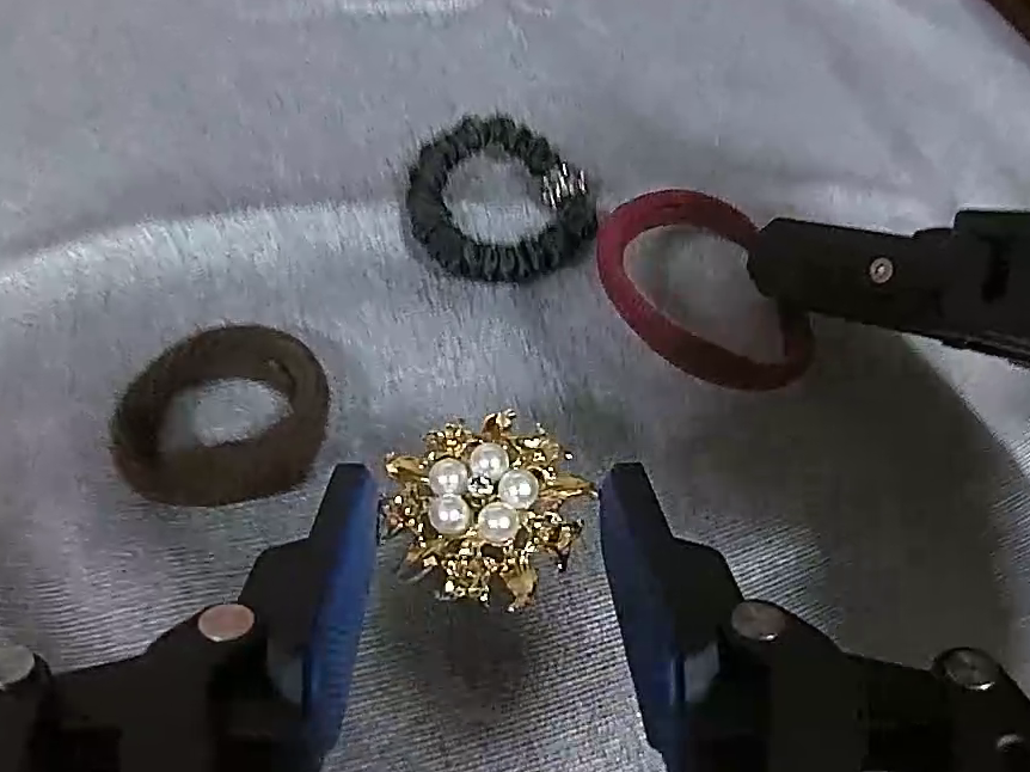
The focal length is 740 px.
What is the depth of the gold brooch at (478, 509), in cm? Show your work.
Actual size ≈ 3.3 cm
Endpoints: (418, 568), (552, 438)
Size in pixels = √((552 - 418)² + (568 - 438)²) = 187 px
Distance = focal length × actual size / size in pixels = 740 × 3.3 / 187 = 13.1 cm
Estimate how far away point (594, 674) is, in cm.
13.1
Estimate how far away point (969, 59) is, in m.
0.351
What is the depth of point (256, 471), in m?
0.145
